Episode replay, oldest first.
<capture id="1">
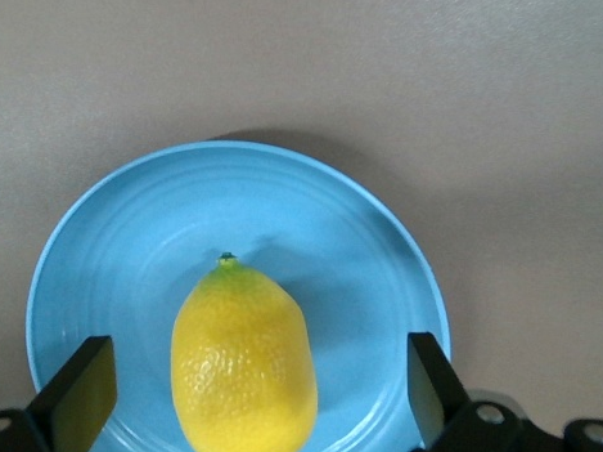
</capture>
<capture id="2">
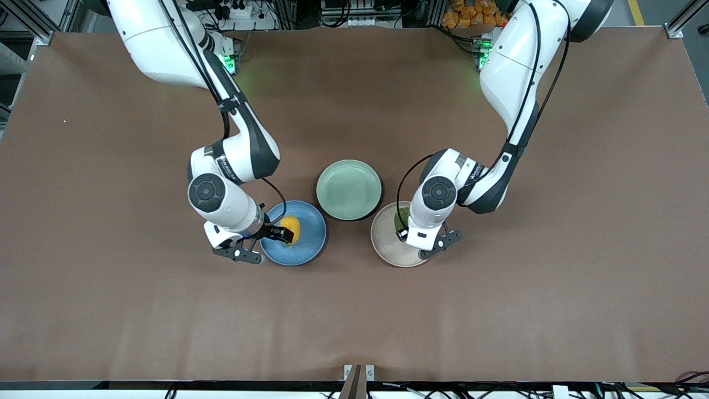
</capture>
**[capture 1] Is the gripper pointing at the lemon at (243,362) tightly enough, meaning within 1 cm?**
No

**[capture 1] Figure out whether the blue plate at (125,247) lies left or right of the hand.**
Left

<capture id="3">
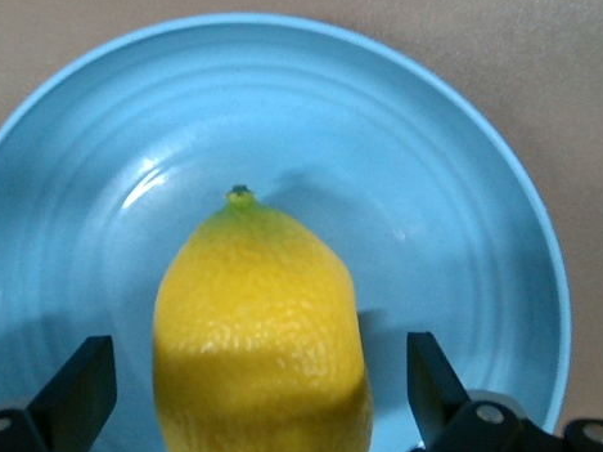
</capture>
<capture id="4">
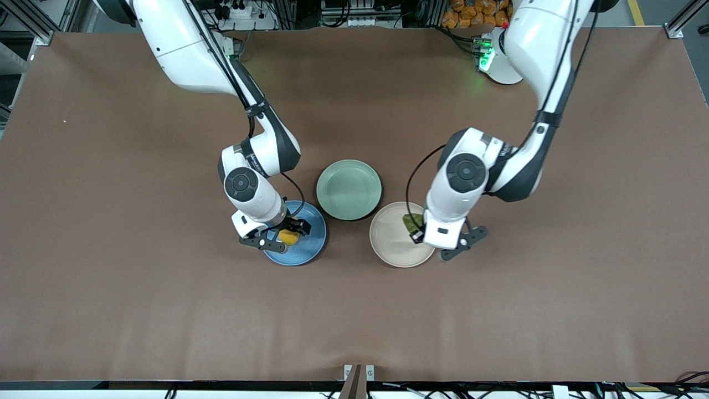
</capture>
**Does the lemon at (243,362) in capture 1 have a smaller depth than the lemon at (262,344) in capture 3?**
No

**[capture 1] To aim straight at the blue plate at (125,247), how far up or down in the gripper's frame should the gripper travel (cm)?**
Up: 0.8 cm

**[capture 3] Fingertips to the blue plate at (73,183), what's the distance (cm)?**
8.2 cm

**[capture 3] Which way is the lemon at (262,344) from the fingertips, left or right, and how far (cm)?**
Right: 0.3 cm

